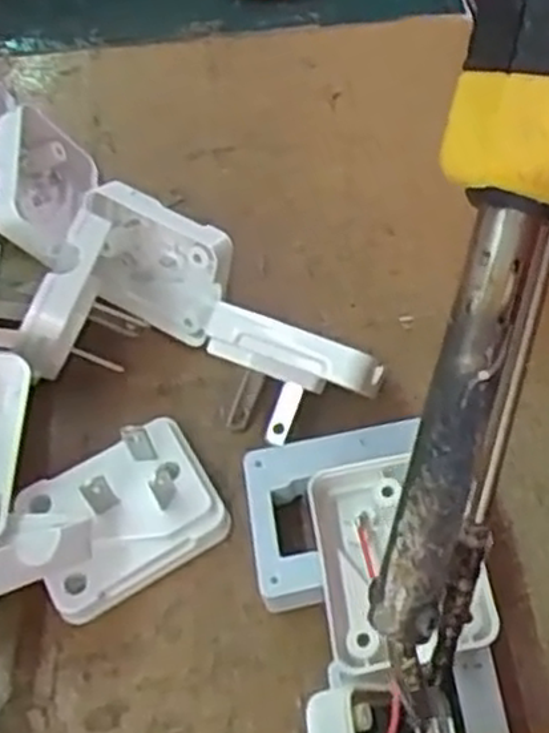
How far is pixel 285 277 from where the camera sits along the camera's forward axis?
29.5 centimetres

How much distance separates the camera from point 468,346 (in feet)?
0.55

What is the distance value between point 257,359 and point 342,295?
5.5 cm

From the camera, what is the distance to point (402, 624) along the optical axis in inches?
6.79

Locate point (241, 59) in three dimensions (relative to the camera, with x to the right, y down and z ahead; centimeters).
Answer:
(-1.4, -12.2, 34.6)

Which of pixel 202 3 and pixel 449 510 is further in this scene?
pixel 202 3

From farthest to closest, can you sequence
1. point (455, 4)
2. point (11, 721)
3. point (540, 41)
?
point (455, 4), point (11, 721), point (540, 41)

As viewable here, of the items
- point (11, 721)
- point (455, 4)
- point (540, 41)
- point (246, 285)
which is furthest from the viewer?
point (455, 4)

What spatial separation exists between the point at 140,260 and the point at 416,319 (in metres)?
0.09

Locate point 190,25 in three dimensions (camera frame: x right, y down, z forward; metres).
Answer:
(-0.035, -0.140, 0.359)

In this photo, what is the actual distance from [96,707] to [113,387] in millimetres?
87

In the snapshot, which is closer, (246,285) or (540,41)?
(540,41)

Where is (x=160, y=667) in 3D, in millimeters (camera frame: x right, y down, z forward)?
(-27, 74, 243)

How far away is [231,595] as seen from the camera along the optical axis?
0.25m

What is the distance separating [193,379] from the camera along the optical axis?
0.28 metres

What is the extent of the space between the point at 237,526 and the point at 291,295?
0.250 feet

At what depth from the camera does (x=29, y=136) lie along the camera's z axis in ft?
0.98

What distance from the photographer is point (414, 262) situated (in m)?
0.29

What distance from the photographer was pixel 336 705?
0.637 ft

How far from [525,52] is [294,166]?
165 mm

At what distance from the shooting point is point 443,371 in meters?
0.17

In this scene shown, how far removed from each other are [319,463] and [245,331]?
0.04m

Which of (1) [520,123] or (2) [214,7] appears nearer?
(1) [520,123]
